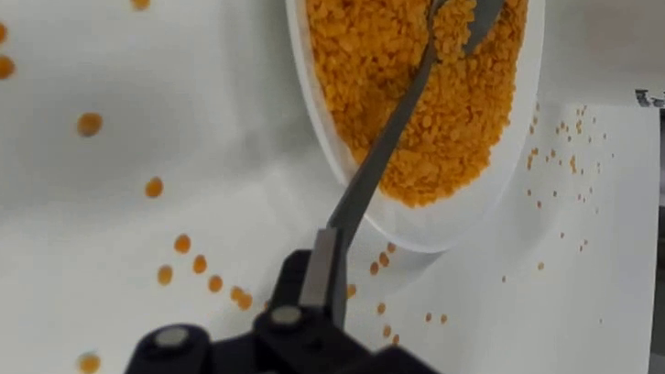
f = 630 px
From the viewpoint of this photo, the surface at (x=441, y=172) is 24 cm away.
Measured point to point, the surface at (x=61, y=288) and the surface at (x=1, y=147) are 3 cm apart.
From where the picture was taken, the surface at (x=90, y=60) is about 13 cm away.
